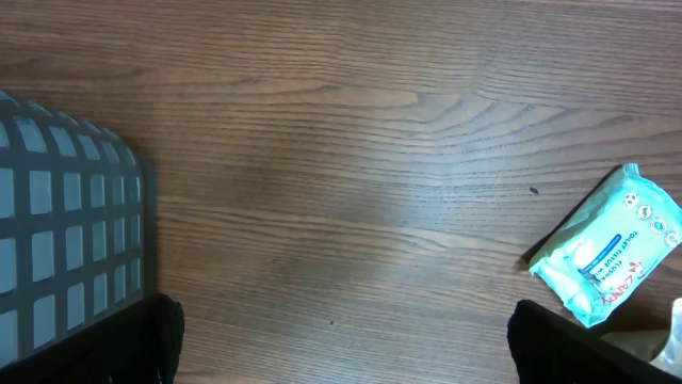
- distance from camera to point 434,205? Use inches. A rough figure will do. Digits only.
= 12
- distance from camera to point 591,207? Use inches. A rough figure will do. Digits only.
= 11
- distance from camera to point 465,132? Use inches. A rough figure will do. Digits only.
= 12
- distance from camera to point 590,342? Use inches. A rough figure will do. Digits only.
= 3
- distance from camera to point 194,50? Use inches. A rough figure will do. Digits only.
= 13
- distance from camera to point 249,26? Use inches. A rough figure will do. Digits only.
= 13
